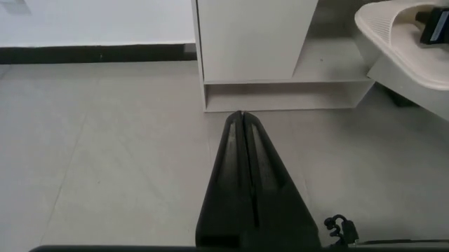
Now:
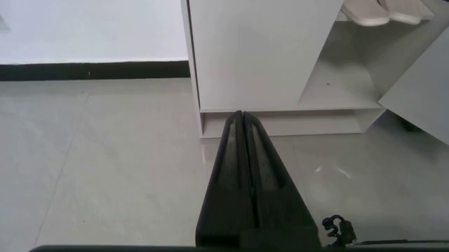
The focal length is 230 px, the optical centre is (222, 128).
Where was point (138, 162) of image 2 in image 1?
[148, 133]
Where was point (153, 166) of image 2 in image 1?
[161, 136]
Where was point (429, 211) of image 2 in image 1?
[413, 173]
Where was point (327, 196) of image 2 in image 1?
[320, 161]
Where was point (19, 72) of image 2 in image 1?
[37, 55]
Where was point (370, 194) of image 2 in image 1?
[359, 159]
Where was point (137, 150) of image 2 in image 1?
[147, 123]
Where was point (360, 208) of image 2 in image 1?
[350, 171]
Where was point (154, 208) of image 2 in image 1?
[164, 171]
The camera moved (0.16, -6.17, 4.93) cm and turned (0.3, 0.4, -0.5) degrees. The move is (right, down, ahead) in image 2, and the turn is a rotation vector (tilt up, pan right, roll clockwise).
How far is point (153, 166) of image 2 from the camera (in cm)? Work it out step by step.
Match in image 1: (161, 136)
Lens distortion: small
With the camera's turn undone = (161, 136) rotated by (-0.3, -0.4, 0.5) degrees = (159, 137)
Disparity in y = 137 - 166 = -29 px
Pixels from centre = 137 - 128 = 9 px
Depth = (focal length * move down - pixels from centre * move ahead) / disparity = (230 * (-6.17) - 9 * 4.93) / (-29) = (-1419.1 - 44.37) / (-29) = -1463.47 / (-29) = 50.5 cm
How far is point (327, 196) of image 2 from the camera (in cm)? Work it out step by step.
Match in image 1: (320, 161)
Lens distortion: small
With the camera's turn undone = (320, 161) rotated by (-0.3, -0.4, 0.5) degrees = (318, 163)
Disparity in y = 163 - 196 = -33 px
Pixels from centre = 163 - 128 = 35 px
Depth = (focal length * move down - pixels from centre * move ahead) / disparity = (230 * (-6.17) - 35 * 4.93) / (-33) = (-1419.1 - 172.55) / (-33) = -1591.65 / (-33) = 48.2 cm
